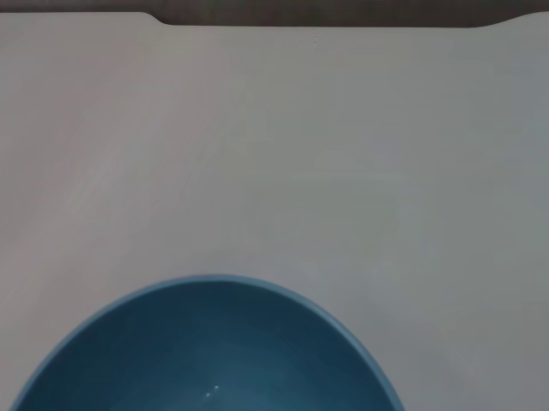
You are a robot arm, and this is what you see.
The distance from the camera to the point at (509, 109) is 15.3 in.
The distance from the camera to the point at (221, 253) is 13.6 in.
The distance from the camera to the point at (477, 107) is 15.6 in.
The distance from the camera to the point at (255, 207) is 14.4 in.
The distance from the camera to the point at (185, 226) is 14.4 in.
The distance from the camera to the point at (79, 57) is 21.2 in.
